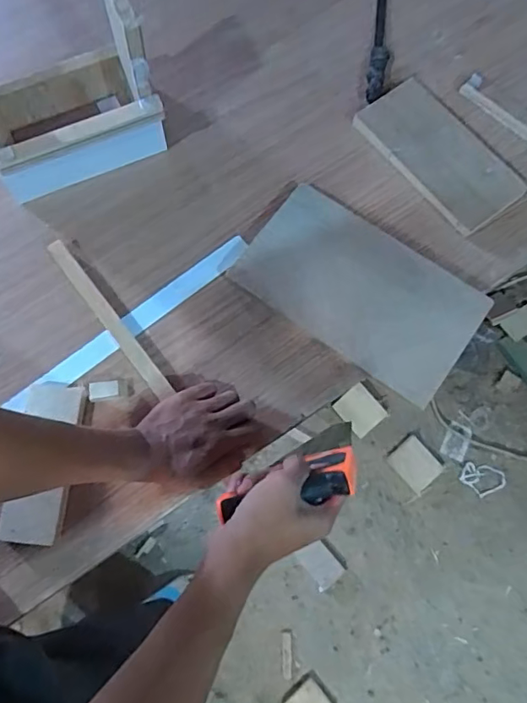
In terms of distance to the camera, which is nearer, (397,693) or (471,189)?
(471,189)

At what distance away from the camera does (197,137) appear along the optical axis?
0.69 meters

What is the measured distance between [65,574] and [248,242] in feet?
1.37

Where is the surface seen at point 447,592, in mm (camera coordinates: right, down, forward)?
(409, 540, 1227)

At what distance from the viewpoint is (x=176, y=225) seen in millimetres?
659

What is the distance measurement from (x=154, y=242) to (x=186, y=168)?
0.11 meters

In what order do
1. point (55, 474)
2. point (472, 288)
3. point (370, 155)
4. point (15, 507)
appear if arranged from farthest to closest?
point (370, 155), point (472, 288), point (15, 507), point (55, 474)

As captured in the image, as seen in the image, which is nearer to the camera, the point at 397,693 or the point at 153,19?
the point at 153,19

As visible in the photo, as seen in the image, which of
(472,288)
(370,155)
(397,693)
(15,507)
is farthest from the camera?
(397,693)

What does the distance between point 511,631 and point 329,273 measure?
1011 millimetres

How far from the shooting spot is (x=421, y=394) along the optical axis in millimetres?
576

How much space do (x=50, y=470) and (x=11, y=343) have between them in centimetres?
26.4

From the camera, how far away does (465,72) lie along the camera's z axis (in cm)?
72.8

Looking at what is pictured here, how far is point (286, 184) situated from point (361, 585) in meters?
0.94

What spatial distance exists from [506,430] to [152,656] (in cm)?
118.0

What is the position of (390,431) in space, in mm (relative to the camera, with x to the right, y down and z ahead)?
(303, 191, 1310)

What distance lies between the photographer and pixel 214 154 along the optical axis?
0.69 meters

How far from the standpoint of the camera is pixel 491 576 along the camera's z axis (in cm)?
123.1

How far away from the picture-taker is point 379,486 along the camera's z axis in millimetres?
1285

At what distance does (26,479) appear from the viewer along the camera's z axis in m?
0.38

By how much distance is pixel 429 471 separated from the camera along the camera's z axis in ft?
4.24

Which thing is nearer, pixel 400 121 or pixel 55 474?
pixel 55 474

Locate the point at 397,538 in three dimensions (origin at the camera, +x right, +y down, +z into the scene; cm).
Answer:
(30.7, 43.2, 126.1)
